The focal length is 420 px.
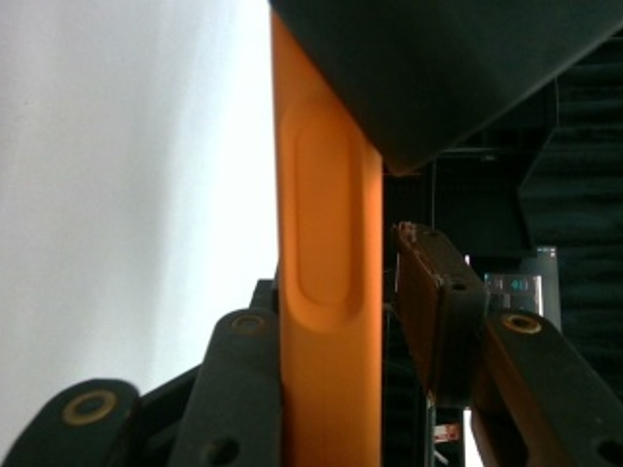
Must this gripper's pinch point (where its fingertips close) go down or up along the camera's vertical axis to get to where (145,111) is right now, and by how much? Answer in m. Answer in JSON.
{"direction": "up", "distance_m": 0.058}

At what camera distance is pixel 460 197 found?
6.168ft

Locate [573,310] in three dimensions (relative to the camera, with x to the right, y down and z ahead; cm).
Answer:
(120.0, 35.3, 188.5)

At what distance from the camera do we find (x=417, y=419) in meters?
1.07

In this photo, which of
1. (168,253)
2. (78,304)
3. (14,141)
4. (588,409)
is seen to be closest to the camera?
(588,409)

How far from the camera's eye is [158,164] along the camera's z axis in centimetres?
18.4

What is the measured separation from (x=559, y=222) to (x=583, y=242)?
135 mm

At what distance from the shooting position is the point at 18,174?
123 millimetres

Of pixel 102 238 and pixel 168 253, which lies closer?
pixel 102 238

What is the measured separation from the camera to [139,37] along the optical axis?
170mm

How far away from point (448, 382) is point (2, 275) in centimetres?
12.1

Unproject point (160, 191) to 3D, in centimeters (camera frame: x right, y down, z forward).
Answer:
(-6.5, -1.8, 18.5)

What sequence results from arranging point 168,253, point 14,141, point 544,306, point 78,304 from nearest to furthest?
point 14,141 < point 78,304 < point 168,253 < point 544,306

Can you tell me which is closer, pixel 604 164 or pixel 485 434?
pixel 485 434

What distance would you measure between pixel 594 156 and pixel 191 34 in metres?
2.30

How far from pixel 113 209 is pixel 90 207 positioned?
0.43 inches

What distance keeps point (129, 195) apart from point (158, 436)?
4.84 inches

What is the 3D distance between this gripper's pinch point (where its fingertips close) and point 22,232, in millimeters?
98

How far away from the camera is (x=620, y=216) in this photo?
1916 mm

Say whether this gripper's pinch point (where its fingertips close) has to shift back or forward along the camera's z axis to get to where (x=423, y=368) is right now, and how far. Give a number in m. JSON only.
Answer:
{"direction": "back", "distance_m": 0.030}

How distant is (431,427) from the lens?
109.9 cm

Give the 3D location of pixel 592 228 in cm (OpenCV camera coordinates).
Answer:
(132.3, -2.3, 193.1)

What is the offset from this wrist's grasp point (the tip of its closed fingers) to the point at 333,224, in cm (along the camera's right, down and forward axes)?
(-1.0, -0.9, -5.7)

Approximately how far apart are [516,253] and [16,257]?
1.67m

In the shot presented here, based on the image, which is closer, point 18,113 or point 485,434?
point 485,434

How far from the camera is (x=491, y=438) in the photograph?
0.214 feet

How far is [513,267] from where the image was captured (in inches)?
63.02
